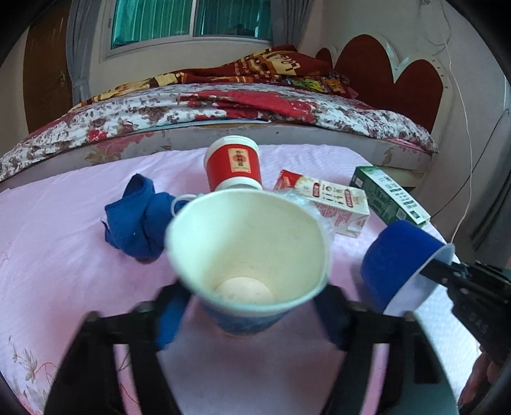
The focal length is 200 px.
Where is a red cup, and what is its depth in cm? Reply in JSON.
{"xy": [233, 164], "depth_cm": 19.3}
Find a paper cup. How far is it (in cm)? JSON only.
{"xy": [252, 252], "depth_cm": 12.7}
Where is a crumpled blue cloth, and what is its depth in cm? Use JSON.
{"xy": [137, 220], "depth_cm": 14.2}
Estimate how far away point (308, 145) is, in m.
0.40
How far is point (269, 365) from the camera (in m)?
0.11
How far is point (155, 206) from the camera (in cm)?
15.2
